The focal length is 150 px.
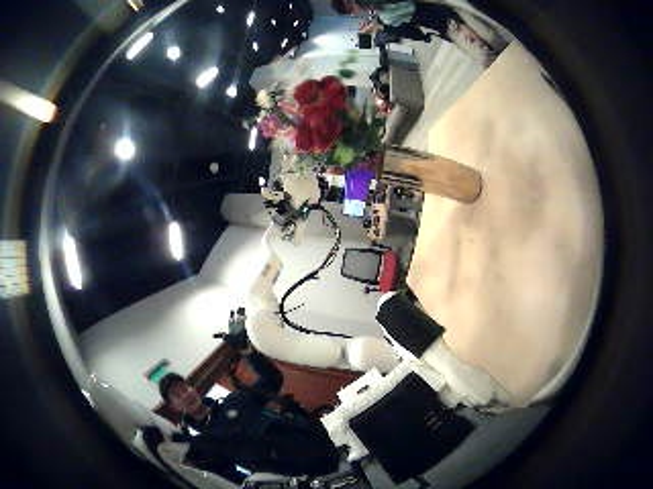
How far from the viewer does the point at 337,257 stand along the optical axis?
93.57 inches

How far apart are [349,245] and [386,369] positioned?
2.167 m

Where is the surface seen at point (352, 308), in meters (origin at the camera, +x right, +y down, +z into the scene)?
(0.378, 0.879, 1.884)

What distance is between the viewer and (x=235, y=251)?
2455mm

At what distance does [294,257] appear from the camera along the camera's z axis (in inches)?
91.50

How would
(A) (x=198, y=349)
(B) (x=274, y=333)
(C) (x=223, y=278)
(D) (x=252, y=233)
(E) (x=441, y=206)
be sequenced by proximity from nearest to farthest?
(B) (x=274, y=333), (E) (x=441, y=206), (A) (x=198, y=349), (C) (x=223, y=278), (D) (x=252, y=233)

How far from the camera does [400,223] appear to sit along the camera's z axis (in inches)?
87.76

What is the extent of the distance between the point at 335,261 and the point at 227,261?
1778 millimetres

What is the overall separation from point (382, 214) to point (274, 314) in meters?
1.261

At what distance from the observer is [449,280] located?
1.247 feet

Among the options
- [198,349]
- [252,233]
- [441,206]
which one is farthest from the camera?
[252,233]

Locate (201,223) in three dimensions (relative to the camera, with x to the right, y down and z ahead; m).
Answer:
(-2.346, -0.343, 2.486)

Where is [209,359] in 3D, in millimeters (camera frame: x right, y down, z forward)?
(-1111, 1165, 1031)

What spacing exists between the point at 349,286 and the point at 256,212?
1.938 m

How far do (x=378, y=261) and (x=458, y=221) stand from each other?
157.4cm

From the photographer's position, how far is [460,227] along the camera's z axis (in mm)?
364

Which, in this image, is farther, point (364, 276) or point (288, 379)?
point (364, 276)

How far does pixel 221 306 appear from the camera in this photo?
5.647ft

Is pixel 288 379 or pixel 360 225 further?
pixel 360 225

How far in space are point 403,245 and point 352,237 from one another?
83.7 centimetres

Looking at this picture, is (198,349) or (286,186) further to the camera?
(198,349)

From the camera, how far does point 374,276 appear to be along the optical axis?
74.32 inches

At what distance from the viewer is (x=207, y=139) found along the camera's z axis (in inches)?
85.36
